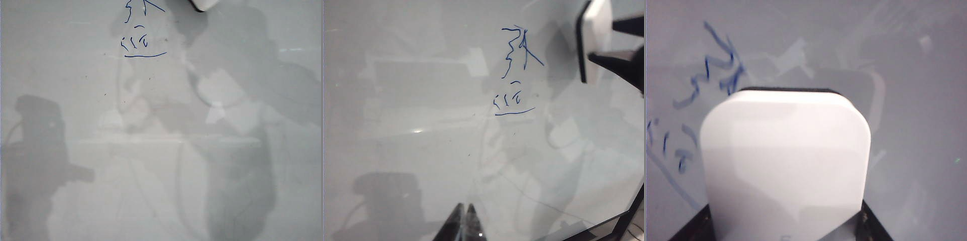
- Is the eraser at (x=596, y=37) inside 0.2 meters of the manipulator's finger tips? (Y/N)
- N
